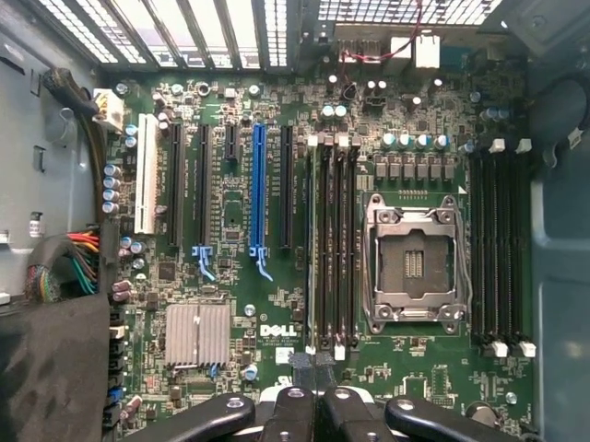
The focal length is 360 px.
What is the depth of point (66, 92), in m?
0.211
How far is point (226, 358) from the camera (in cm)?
25.6
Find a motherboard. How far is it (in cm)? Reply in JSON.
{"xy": [336, 214], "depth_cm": 27.0}
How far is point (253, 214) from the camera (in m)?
0.262
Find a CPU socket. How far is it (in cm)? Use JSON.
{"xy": [410, 249], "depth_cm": 26.9}
